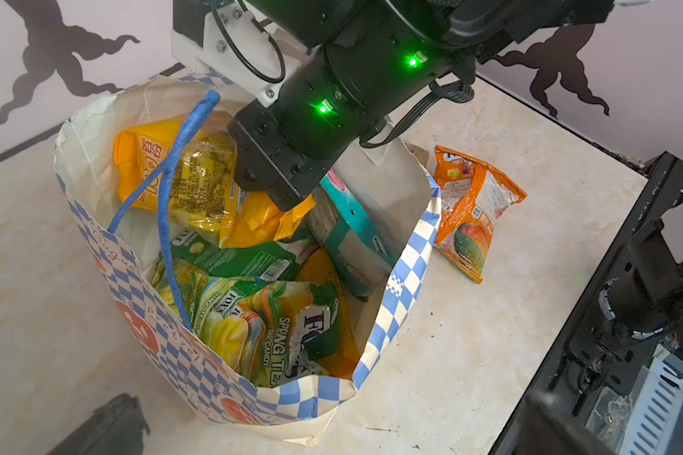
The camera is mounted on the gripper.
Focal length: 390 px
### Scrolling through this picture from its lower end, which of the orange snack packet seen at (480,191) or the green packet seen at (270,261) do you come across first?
the green packet

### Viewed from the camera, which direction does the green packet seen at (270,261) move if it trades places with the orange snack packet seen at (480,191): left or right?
right

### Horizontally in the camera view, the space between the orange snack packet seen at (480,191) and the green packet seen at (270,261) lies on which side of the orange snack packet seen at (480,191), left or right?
left

